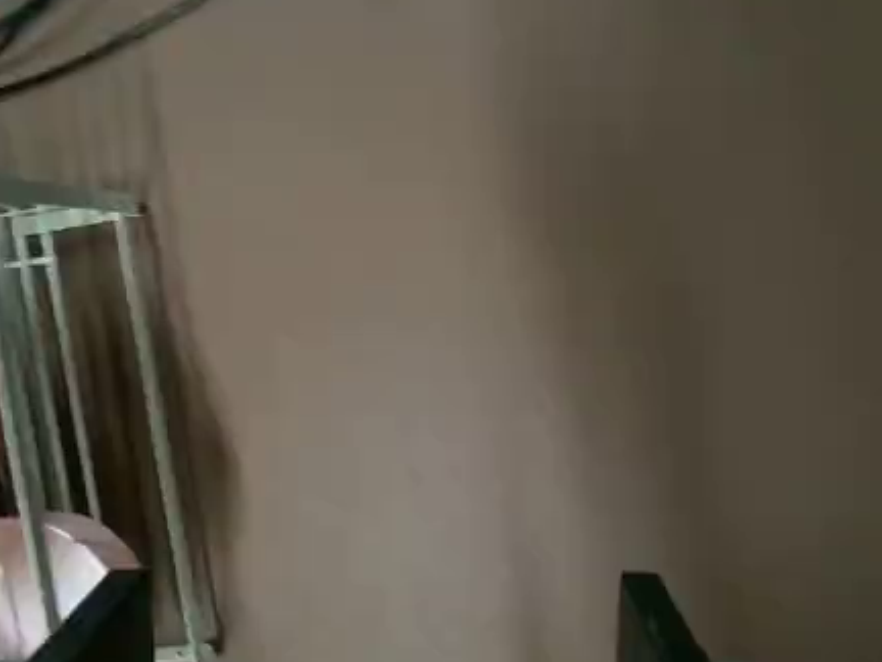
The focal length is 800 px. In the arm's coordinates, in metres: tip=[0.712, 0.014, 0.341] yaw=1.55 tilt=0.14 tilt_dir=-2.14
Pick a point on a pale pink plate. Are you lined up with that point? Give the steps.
Pale pink plate: pixel (60, 566)
Spot straight below the gripper: (491, 379)
Gap right in the image ≈ -0.211 m
Gap up in the image ≈ -0.082 m
Image right, in the arm's axes = (cos(yaw), sin(yaw)) = (cos(1.55), sin(1.55)) = (0.021, 1.000)
Image up, in the arm's axes = (-sin(yaw), cos(yaw)) = (-1.000, 0.021)
Move = gap right * image right + gap up * image up = -0.211 * (0.021, 1.000) + (-0.082) * (-1.000, 0.021) = (0.078, -0.213) m
Target = tip + move = (0.712, 0.014) + (0.078, -0.213) = (0.790, -0.199) m
Length of the move = sqrt(0.078^2 + (-0.213)^2) = 0.227 m
Lined up (within 0.02 m)? 0.227 >= 0.02, so no
